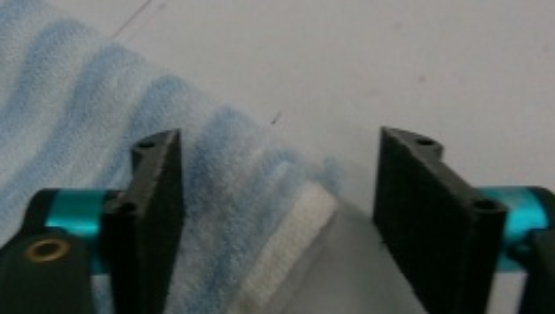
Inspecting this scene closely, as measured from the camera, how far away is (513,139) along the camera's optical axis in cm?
11.8

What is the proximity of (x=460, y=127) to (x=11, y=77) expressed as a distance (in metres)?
0.123

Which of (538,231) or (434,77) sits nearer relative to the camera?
(538,231)

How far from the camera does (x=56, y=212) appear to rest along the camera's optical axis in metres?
0.072

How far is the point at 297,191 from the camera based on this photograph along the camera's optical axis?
0.274 ft

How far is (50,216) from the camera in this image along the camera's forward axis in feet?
0.234

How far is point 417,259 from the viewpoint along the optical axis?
0.081 m

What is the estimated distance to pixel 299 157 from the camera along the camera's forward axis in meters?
0.119

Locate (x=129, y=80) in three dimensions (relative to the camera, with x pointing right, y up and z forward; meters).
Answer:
(-0.038, 0.019, 0.114)

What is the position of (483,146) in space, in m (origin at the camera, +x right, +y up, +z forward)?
(0.049, 0.003, 0.118)

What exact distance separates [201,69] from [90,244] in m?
0.075

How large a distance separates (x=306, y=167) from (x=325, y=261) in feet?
0.078

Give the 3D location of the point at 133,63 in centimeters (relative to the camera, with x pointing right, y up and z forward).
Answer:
(-3.8, 2.5, 11.9)

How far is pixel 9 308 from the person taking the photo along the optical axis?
0.168ft

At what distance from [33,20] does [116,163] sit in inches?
2.32

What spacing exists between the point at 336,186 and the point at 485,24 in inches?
2.56

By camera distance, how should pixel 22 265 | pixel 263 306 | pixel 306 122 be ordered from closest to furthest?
pixel 22 265 → pixel 263 306 → pixel 306 122

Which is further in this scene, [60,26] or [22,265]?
[60,26]

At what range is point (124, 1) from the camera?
0.147 meters

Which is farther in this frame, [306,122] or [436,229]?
[306,122]

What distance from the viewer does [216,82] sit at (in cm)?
13.0

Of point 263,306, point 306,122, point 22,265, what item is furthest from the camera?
point 306,122
